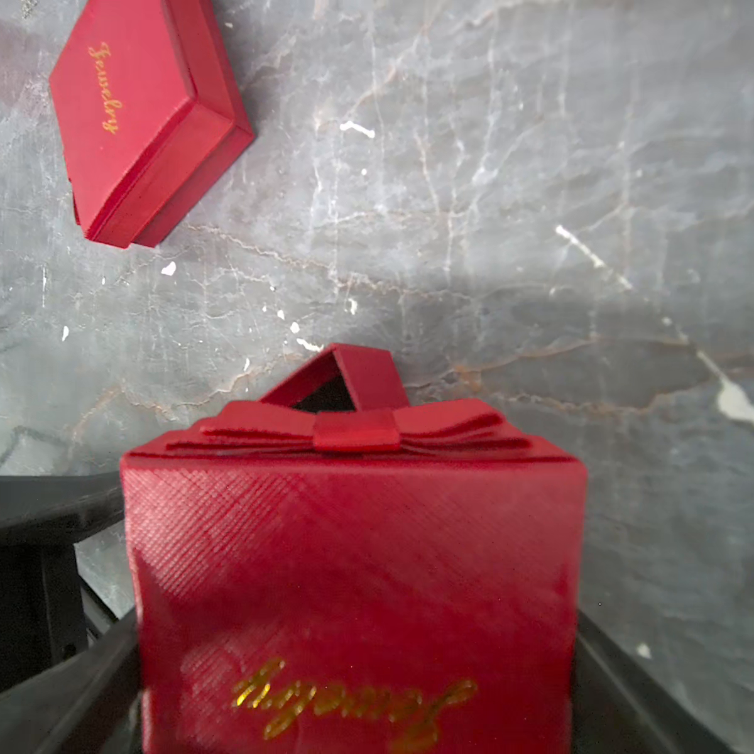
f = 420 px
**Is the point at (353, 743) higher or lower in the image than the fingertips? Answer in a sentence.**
The point at (353, 743) is lower in the image.

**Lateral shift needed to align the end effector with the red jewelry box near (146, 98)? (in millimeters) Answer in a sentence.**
The sideways correction needed to align the end effector with the red jewelry box near (146, 98) is 78mm to the left.

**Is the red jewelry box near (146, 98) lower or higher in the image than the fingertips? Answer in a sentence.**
In the image, the red jewelry box near (146, 98) appears higher than the fingertips.

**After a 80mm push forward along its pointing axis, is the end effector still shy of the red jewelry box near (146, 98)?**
Yes.

